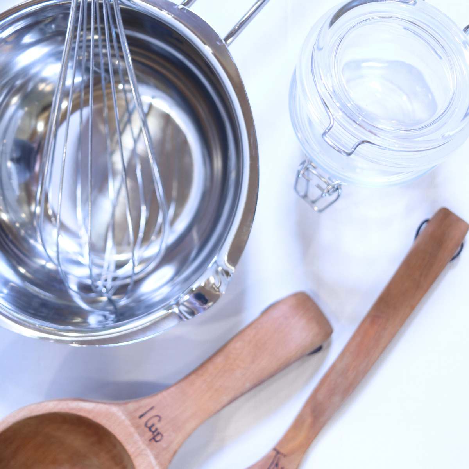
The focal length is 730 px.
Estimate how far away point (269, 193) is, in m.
0.411
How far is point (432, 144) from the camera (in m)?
0.363
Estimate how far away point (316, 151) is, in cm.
39.3
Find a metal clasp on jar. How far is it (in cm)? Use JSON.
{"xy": [316, 185], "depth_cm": 39.9}
